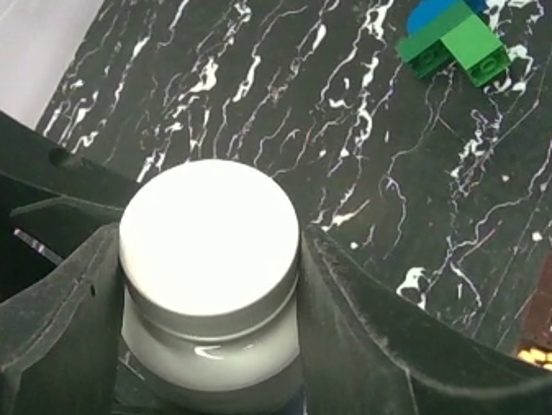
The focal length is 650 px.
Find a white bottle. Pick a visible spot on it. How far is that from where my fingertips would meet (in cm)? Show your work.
Where the fingertips would meet: pixel (210, 243), depth ≈ 14.9 cm
White bottle: pixel (210, 228), depth ≈ 13.8 cm
Forward = object depth - fingertip depth = 13.8 - 14.9 = -1.1 cm
Right of the fingertips ≈ 0.0 cm
Down from the fingertips ≈ -0.5 cm
Distance = sqrt(forward^2 + right^2 + down^2) = sqrt((-1.1)^2 + 0.0^2 + (-0.5)^2) = 1.2 cm
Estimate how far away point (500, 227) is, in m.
0.461
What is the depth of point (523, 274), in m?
0.442
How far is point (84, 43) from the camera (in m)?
0.834
